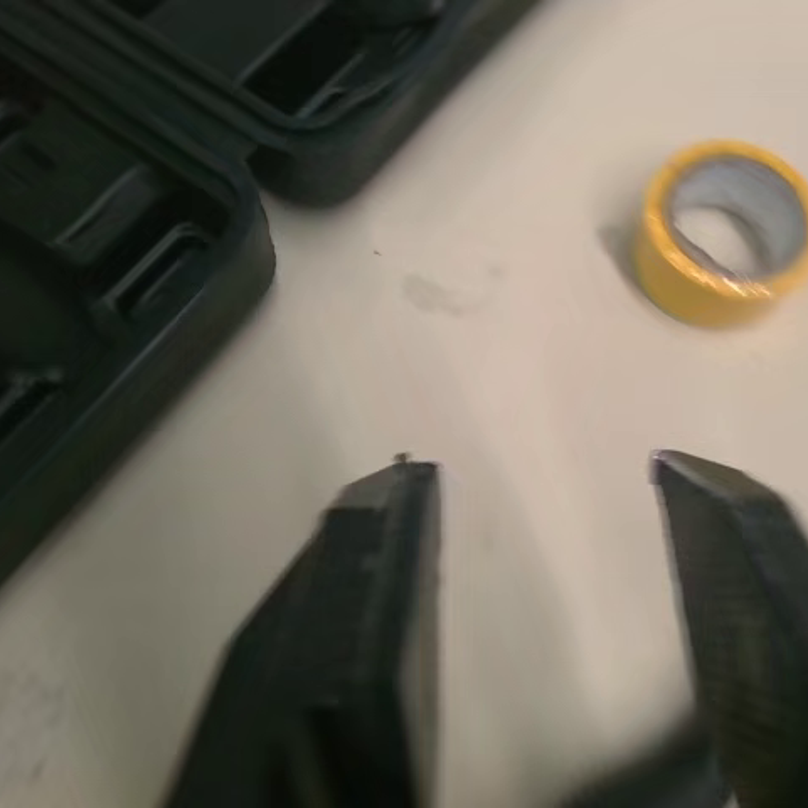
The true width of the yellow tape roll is 1.8 in.
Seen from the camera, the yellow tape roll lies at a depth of 7.0 in.
